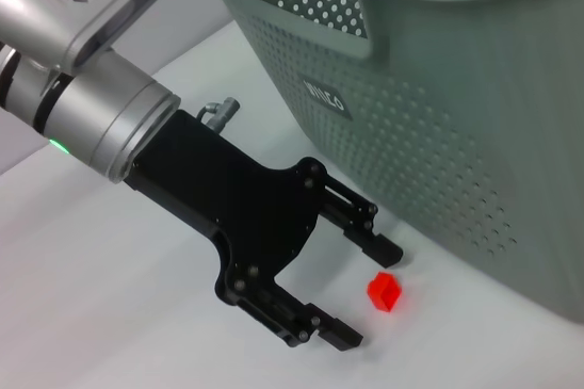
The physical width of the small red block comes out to 1.8 centimetres.
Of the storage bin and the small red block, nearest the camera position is the storage bin.
